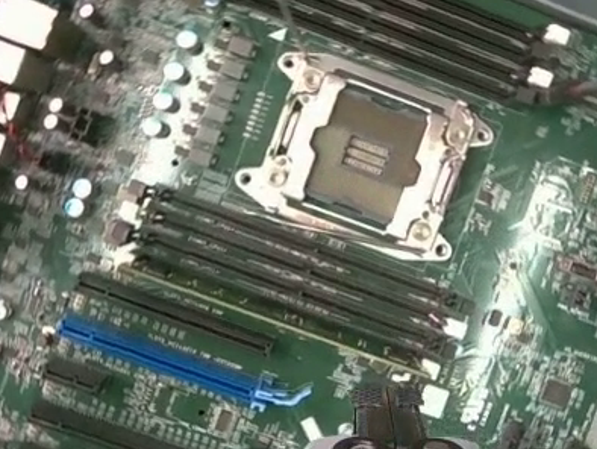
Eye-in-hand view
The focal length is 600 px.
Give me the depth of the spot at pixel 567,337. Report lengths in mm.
268 mm
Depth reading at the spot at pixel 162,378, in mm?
279 mm
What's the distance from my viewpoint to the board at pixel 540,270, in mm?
267 mm
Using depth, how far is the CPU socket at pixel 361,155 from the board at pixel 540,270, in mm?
98 mm
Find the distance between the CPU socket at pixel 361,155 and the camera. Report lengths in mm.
267 mm
